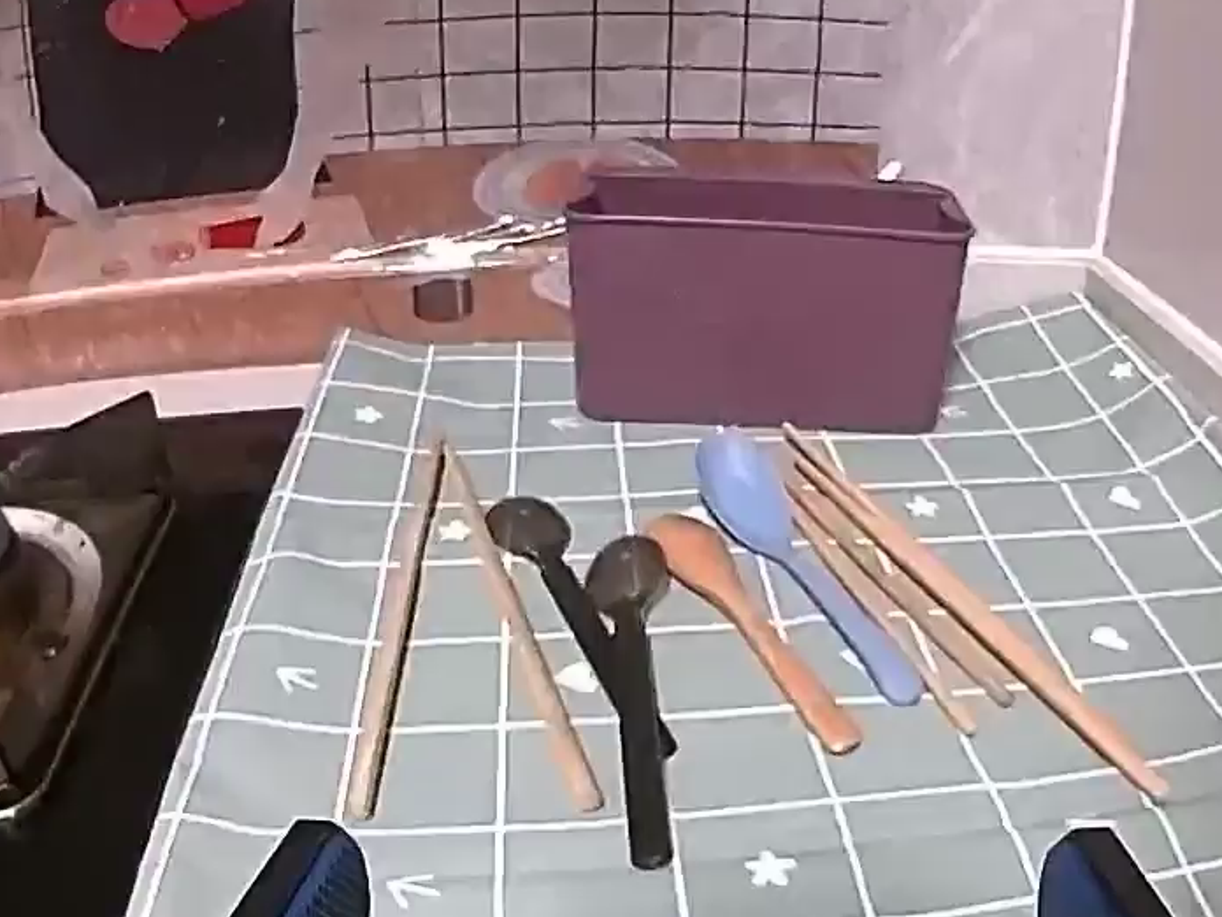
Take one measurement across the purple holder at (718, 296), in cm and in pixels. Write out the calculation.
True size: about 17.9 cm
Opposite edges: (571, 293), (955, 309)
Size in pixels = sqrt((955 - 571)^2 + (309 - 293)^2) = 384 px
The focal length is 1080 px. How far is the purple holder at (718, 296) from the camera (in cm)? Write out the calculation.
Distance = focal length * true size / size in pixels = 1080 * 17.9 / 384 = 50.3 cm
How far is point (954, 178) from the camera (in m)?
0.59
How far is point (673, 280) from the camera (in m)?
0.48
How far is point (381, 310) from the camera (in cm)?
57.4
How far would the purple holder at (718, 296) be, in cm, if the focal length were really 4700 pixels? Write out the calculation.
Distance = focal length * true size / size in pixels = 4700 * 17.9 / 384 = 219.1 cm
